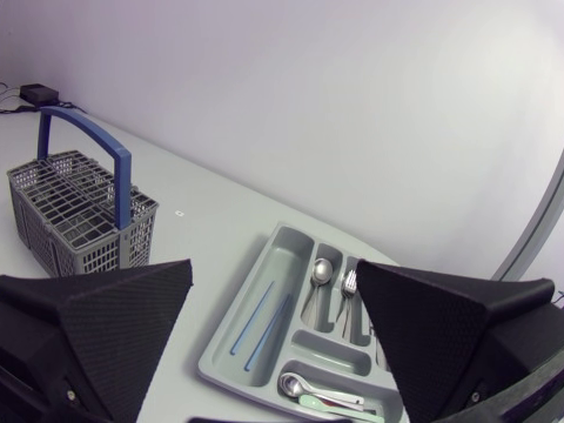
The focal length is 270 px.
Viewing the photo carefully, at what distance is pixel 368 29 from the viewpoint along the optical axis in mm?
547

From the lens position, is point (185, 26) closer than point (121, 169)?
No

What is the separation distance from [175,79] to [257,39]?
11.15 inches

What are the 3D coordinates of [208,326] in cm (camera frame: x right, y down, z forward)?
(-10.1, 16.1, 34.0)

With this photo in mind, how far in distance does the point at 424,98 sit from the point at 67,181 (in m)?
0.786

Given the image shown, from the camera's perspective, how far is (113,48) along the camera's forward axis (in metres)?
0.688

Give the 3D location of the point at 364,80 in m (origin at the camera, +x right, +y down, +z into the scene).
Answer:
(0.216, -0.336, 0.608)

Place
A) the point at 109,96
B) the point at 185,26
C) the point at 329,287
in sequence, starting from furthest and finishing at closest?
the point at 109,96 > the point at 185,26 > the point at 329,287

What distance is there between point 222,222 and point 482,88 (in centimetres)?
78.0

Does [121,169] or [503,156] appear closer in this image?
[121,169]

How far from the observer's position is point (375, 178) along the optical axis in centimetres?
70.4

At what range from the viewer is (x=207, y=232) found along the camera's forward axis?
0.525 meters

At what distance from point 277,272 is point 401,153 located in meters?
0.457

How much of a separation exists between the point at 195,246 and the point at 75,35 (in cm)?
109.1

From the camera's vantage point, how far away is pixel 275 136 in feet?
2.351

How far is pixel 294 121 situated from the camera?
2.261 ft

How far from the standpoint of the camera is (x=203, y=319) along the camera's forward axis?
348 mm

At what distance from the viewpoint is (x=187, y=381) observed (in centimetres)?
25.6

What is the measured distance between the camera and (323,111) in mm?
663

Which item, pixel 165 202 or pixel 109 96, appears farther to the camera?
pixel 109 96

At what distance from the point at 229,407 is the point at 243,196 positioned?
54.5 cm

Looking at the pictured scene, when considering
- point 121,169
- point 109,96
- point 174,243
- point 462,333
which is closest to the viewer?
point 462,333

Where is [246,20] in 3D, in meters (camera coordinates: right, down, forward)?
(-0.097, -0.524, 0.595)
